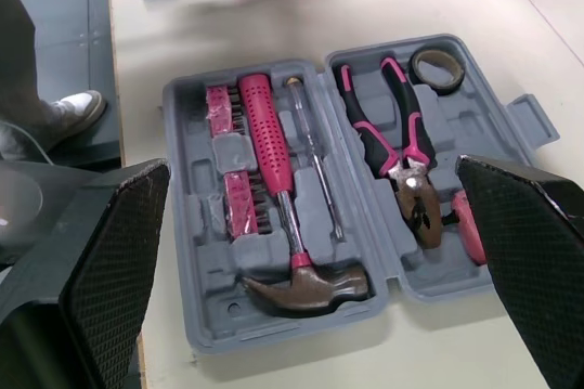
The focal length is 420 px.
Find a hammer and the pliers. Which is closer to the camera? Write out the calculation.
Hammer: pixel (314, 293), depth ≈ 25.1 cm
Pliers: pixel (406, 168), depth ≈ 29.7 cm
Compare the depths: 25.1 < 29.7
Closer to the camera: hammer
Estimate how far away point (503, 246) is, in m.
0.084
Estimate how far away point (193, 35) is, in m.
0.383
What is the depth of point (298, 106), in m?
0.324
